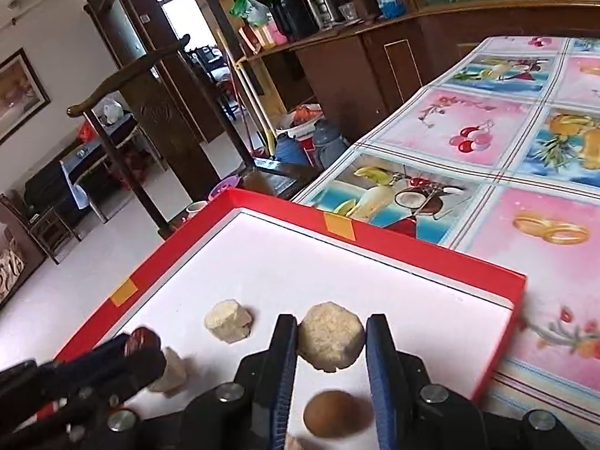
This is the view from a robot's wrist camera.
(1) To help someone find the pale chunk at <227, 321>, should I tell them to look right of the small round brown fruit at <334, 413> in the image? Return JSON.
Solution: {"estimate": "no"}
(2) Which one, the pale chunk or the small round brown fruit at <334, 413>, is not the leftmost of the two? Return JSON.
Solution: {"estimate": "the small round brown fruit"}
